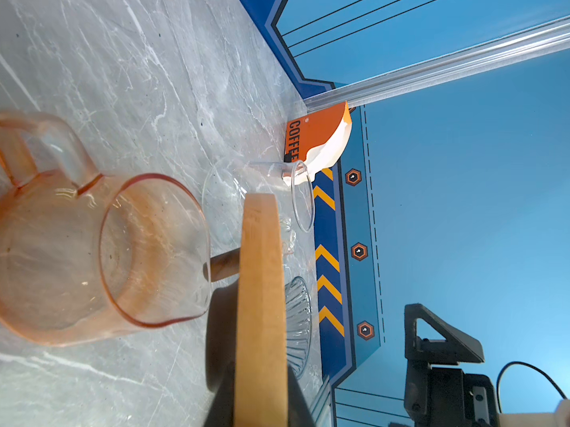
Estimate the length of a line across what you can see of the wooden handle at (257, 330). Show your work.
Physical size ≈ 1.2 cm
Opposite edges: (237, 330), (285, 330)
Size in the image = 285 − 237 = 48 px
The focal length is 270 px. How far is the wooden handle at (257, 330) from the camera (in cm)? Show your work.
Depth = focal length × physical size / size in the image = 270 × 1.2 / 48 = 6.8 cm
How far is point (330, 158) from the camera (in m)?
0.54
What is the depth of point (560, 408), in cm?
19.0
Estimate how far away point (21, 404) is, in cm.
15.2
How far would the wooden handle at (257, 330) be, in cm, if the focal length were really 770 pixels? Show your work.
Depth = focal length × physical size / size in the image = 770 × 1.2 / 48 = 19.2 cm
